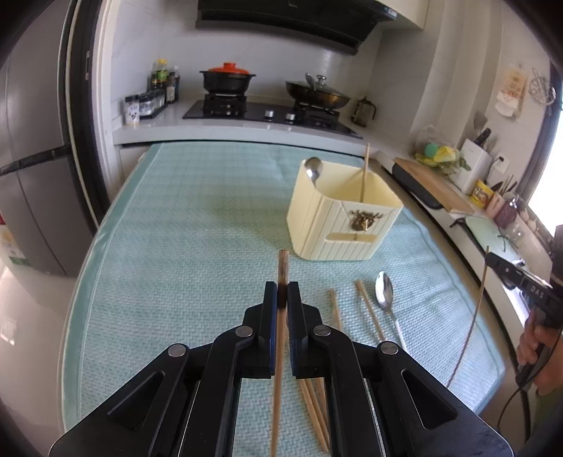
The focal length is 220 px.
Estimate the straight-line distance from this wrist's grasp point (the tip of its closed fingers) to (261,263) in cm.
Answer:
21.0

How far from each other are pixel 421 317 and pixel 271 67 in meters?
1.27

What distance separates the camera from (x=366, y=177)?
0.38 metres

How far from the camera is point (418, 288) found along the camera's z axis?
356 millimetres

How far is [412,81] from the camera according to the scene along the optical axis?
0.74 meters

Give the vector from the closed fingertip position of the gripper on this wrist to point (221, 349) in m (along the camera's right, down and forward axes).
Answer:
(-0.019, 0.004, -0.067)

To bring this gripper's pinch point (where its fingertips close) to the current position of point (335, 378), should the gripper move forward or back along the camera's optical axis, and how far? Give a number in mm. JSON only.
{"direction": "back", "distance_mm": 79}

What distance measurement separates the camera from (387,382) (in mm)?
48

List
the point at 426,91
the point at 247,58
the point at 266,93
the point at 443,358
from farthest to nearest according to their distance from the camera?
the point at 266,93
the point at 247,58
the point at 426,91
the point at 443,358

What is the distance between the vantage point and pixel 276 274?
32.9 centimetres

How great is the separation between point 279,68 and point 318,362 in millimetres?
1307

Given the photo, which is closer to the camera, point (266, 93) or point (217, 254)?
point (217, 254)

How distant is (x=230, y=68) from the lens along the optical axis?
69.3 centimetres

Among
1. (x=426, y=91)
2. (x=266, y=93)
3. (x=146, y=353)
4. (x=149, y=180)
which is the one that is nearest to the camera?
(x=146, y=353)

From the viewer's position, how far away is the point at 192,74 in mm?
868

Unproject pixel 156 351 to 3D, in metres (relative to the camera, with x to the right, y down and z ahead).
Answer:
(-0.148, 0.142, 0.202)

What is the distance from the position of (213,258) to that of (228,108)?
2.371 ft

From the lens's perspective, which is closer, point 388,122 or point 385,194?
point 385,194

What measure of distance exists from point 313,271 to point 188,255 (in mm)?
201

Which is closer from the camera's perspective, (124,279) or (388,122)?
(124,279)

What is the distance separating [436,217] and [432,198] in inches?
2.38

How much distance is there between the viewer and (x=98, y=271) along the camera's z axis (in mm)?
249

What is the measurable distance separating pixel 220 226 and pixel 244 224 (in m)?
0.04

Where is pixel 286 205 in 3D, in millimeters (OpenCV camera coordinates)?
(15, -60, 467)

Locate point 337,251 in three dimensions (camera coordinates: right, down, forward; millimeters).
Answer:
(94, 31, 349)

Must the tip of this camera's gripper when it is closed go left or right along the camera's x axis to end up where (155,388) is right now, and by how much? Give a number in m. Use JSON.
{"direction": "left", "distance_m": 0.039}

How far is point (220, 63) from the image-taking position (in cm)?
86.8
